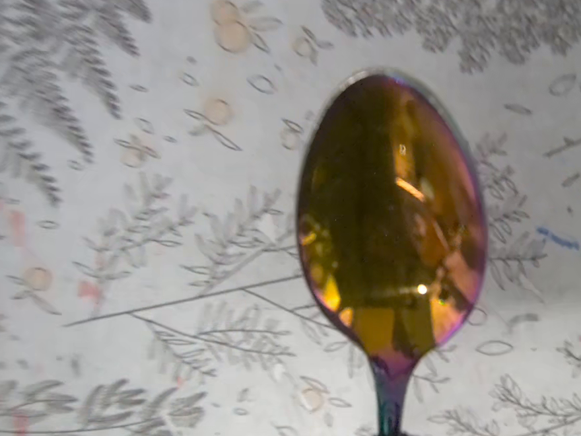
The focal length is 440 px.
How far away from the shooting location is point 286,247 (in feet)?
0.50

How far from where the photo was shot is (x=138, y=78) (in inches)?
6.54

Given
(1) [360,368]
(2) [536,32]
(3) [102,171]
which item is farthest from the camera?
(3) [102,171]

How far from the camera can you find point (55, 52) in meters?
0.17

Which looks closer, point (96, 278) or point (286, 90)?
point (286, 90)

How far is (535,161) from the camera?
0.414 ft

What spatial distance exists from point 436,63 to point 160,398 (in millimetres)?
143

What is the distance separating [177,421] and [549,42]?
0.17 m

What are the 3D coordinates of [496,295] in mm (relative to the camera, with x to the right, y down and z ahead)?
(66, 23, 133)

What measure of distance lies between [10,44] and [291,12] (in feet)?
0.33

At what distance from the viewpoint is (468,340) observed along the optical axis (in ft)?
0.45

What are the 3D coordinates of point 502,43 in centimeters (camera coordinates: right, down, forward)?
(6.6, -5.1, 12.7)

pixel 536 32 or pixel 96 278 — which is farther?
pixel 96 278

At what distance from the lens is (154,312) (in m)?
0.17

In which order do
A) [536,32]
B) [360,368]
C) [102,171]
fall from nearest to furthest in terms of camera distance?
[536,32] → [360,368] → [102,171]

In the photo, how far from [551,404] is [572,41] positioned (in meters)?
0.11

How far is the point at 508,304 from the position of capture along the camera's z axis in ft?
0.43

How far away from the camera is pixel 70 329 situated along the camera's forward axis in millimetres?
181

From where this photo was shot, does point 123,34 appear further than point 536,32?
Yes

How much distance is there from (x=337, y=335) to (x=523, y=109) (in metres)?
0.09

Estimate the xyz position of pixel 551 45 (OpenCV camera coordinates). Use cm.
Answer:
(8.1, -5.0, 12.2)

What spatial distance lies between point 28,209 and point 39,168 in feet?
0.05

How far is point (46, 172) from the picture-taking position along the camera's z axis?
0.589 feet
